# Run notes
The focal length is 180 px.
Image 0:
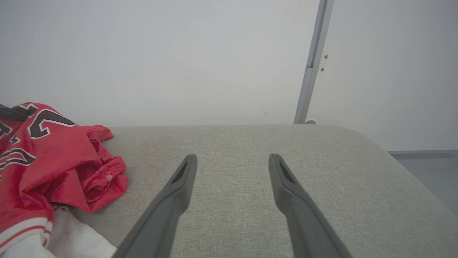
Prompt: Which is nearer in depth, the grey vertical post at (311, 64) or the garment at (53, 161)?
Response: the garment

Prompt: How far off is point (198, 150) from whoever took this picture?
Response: roughly 33.5 centimeters

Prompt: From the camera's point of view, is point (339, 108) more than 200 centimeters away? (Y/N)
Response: N

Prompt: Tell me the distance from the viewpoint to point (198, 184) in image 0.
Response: roughly 26.5 centimeters

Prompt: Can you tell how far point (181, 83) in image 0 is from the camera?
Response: roughly 52.8 centimeters

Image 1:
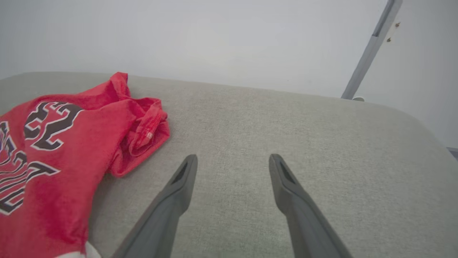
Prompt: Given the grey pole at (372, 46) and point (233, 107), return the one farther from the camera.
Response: the grey pole at (372, 46)

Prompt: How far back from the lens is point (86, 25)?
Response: roughly 51.2 centimeters

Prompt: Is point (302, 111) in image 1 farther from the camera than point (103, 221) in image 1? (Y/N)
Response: Y

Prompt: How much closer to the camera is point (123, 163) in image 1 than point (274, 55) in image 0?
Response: 27.9 centimeters

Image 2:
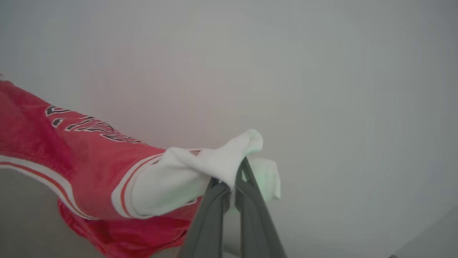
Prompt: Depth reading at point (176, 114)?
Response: roughly 28.1 centimeters

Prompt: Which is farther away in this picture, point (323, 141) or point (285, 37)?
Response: point (323, 141)

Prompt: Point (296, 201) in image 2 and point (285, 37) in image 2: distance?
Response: roughly 27.4 centimeters

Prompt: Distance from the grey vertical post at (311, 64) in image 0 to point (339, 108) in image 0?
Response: roughly 22.5 centimeters

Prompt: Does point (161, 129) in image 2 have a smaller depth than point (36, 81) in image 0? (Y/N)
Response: Y

